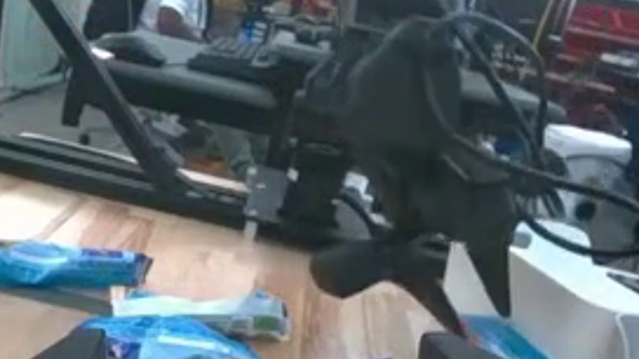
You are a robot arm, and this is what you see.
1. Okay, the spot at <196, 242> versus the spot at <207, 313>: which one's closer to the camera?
I'd say the spot at <207, 313>.
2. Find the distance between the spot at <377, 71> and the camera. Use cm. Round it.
It's about 45 cm away.
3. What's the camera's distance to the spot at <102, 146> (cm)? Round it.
It's about 88 cm away.
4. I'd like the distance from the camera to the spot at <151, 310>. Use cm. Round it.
It's about 49 cm away.
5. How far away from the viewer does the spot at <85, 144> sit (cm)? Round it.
87 cm from the camera.
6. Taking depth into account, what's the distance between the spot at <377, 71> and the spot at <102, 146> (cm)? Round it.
Close to 52 cm.
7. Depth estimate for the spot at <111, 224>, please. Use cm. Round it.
Maybe 69 cm.
